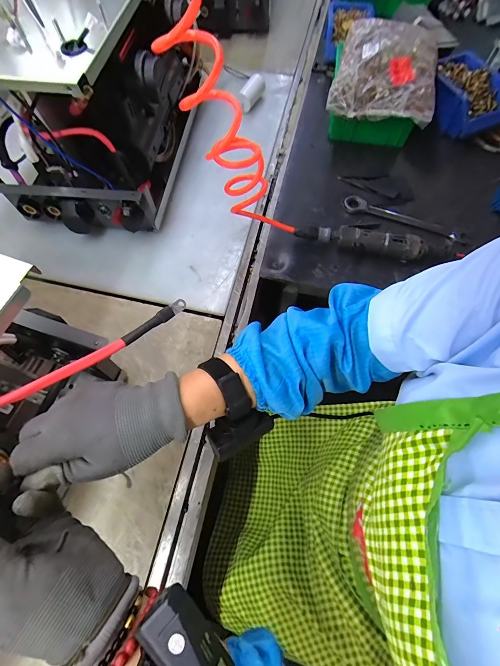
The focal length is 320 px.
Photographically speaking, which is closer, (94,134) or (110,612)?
(110,612)

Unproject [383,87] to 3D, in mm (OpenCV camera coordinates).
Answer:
(246, -451, 581)

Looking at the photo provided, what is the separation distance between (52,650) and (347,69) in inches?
34.23

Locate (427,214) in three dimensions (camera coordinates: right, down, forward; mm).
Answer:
(337, -226, 602)

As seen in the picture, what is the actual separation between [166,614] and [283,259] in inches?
19.19

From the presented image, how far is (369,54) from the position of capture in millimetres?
594

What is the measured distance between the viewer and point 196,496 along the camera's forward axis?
1.379ft

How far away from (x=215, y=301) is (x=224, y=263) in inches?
3.16

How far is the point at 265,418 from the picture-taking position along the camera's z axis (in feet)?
1.149

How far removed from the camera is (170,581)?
38.3 centimetres

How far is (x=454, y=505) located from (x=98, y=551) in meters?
0.267

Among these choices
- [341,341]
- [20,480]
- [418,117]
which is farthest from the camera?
[418,117]

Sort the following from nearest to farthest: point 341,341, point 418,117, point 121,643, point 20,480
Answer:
point 121,643 < point 20,480 < point 341,341 < point 418,117

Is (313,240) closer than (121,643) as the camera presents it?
No

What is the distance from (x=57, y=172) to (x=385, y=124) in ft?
2.016

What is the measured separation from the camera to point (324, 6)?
0.877 m

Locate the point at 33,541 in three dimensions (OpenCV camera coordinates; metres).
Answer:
(-0.164, 0.158, 0.240)

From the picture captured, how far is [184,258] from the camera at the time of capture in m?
0.569

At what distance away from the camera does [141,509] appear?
413mm

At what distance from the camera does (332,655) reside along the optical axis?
0.442m

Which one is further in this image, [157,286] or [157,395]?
[157,286]

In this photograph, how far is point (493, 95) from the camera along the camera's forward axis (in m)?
0.625

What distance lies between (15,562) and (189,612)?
0.395 ft
